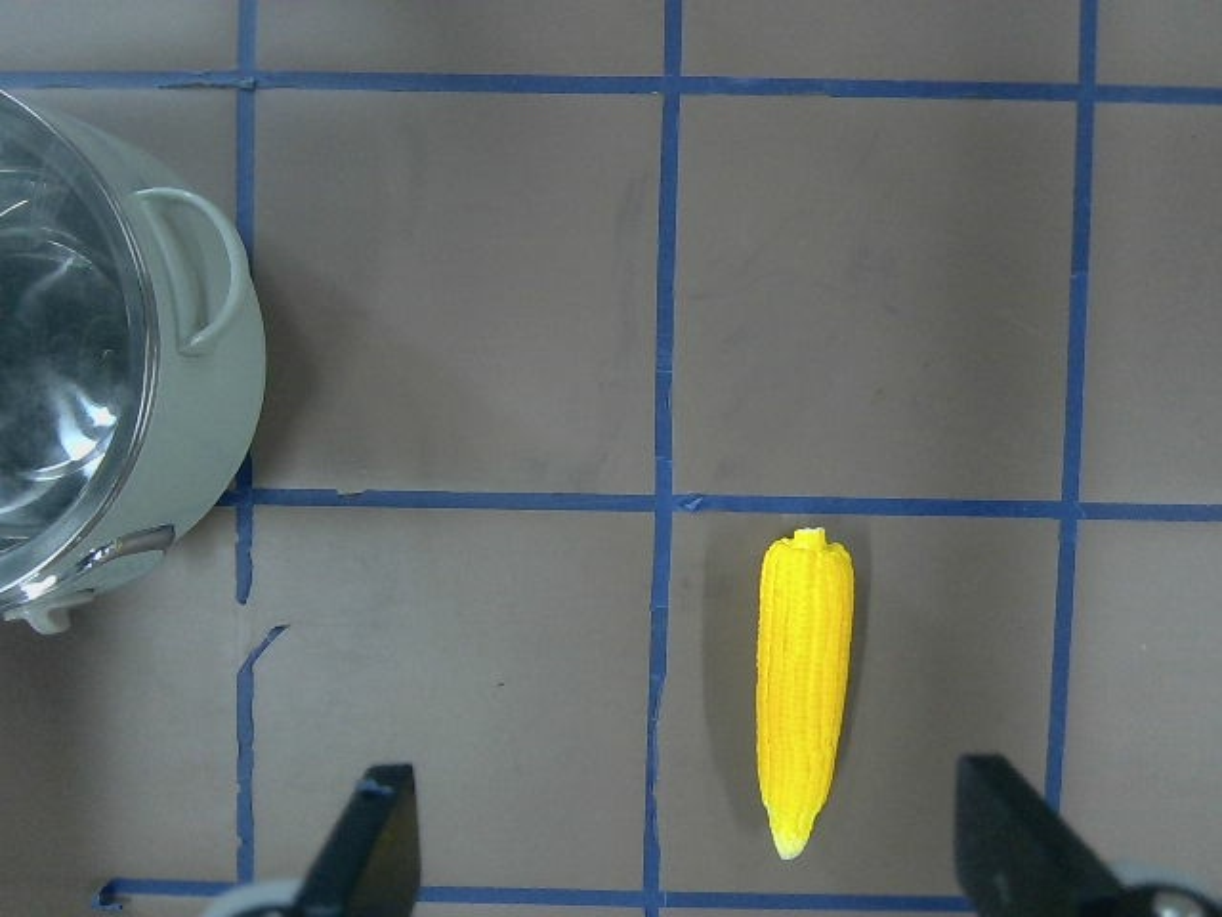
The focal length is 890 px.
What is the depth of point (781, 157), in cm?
50.1
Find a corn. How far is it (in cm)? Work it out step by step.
Position in the image: (808, 572)
Edge pixels: (794, 857), (809, 529)
Size in pixels = sqrt((809 - 794)^2 + (857 - 529)^2) = 328 px
True size: about 18.8 cm
Distance = focal length * true size / size in pixels = 890 * 18.8 / 328 = 51.0 cm
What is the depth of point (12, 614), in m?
0.406
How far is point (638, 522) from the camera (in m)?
0.514
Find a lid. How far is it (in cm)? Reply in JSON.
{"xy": [79, 354], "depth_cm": 46.3}
